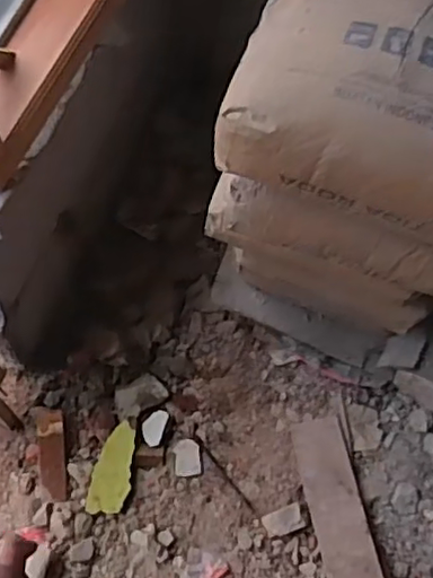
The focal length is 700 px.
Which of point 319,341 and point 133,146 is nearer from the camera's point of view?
point 319,341

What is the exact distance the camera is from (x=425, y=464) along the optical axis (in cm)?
133.7

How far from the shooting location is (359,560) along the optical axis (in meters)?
1.231

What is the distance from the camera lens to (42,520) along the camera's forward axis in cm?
130.4

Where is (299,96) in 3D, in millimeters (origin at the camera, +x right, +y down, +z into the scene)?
(96, -221, 832)

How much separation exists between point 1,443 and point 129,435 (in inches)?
10.58

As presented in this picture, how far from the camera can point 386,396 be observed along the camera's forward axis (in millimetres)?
1396

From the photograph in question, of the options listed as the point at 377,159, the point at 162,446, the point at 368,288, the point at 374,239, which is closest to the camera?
the point at 377,159

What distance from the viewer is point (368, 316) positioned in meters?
1.289

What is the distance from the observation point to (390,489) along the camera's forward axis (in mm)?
1316

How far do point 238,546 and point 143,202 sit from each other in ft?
2.547

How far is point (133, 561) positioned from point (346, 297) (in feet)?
2.080

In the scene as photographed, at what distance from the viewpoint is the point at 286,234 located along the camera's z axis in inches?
39.52

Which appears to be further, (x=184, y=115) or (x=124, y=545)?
(x=184, y=115)

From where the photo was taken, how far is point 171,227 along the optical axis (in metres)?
1.562

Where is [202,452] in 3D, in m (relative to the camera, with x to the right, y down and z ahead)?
(-0.028, 0.325, 1.362)

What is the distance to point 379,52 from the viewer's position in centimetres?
83.5

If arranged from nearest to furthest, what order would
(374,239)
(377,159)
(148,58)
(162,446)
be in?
(377,159)
(374,239)
(162,446)
(148,58)

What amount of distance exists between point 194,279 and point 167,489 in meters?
0.455

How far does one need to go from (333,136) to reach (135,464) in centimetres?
78.7

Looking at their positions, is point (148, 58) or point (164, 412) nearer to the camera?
point (164, 412)

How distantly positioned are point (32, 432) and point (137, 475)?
233mm

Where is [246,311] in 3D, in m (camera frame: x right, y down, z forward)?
(0.060, 0.045, 1.400)
